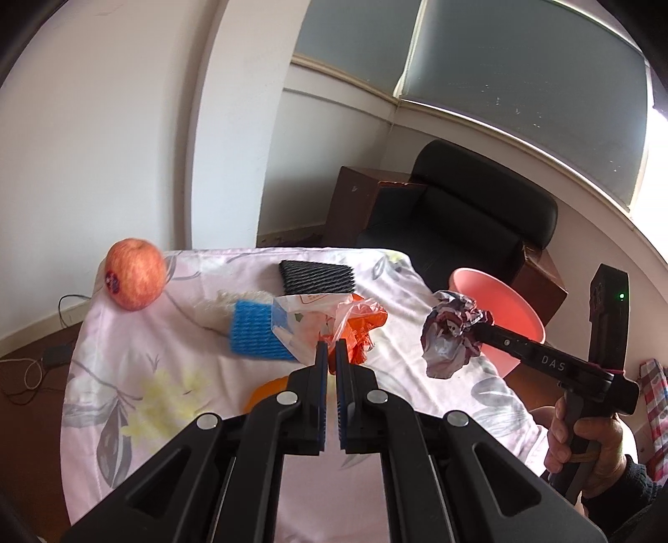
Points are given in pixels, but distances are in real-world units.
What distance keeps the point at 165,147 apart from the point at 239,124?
0.255 m

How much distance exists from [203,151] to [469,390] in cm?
85.0

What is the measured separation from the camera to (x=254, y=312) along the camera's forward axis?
23.1cm

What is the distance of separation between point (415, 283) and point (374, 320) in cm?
30.0

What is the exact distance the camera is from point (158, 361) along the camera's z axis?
20.2cm

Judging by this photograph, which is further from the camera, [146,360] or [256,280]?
[256,280]

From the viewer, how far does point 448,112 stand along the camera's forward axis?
113.7 cm

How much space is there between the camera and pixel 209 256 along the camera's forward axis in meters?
0.339

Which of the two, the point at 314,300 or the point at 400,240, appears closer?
the point at 314,300

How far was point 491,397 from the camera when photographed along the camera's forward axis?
0.849 ft

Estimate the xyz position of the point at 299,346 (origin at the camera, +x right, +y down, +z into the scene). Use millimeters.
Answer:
(-18, 36, 145)

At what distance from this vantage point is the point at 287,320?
151mm

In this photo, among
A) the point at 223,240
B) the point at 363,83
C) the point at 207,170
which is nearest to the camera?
the point at 207,170

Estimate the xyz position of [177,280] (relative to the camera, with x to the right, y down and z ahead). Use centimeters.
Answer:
(-20.5, -0.3, 29.9)

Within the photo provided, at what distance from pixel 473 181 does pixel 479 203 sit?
114mm

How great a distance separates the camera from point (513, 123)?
92.8cm

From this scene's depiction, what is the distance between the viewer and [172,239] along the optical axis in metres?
0.822

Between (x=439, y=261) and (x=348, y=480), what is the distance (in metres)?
0.846

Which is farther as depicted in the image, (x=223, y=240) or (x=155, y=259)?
(x=223, y=240)

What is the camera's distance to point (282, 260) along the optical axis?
1.196ft

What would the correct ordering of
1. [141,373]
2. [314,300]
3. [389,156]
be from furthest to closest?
[389,156], [141,373], [314,300]

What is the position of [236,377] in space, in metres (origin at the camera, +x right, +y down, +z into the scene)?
(-0.091, 0.090, 0.221)

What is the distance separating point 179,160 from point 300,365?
0.801m
